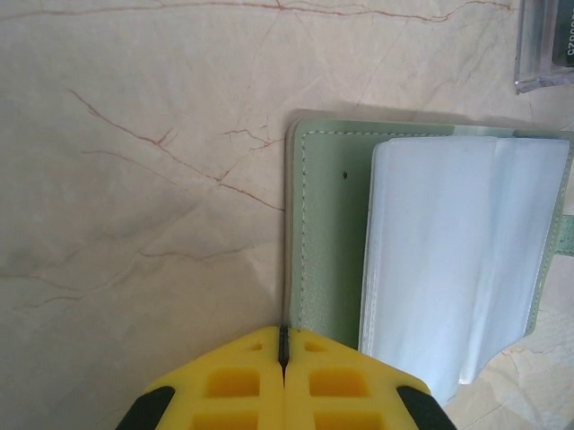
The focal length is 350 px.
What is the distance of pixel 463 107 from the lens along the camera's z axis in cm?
11.9

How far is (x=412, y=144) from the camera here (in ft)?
0.288

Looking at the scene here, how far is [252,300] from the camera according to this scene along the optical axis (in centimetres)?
8.7

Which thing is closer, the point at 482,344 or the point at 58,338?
the point at 58,338

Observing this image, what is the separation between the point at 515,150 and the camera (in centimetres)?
12.5

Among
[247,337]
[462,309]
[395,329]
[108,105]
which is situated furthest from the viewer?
[462,309]

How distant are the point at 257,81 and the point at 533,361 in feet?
0.798

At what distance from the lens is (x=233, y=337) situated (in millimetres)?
86

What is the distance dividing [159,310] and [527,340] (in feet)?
0.711

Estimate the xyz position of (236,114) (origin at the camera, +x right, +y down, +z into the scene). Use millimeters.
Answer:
(-10, -22, 75)

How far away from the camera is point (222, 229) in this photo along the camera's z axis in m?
0.079

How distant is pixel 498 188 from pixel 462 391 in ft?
0.341

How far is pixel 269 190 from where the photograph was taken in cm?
8.3

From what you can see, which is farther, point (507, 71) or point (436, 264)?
point (507, 71)

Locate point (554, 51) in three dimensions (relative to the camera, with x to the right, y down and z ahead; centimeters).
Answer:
(10.0, -6.0, 12.8)

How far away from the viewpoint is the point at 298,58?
0.080 metres

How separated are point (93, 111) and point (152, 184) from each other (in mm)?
16

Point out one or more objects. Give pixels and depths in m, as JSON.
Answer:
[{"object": "table", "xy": [135, 179], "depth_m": 0.066}]
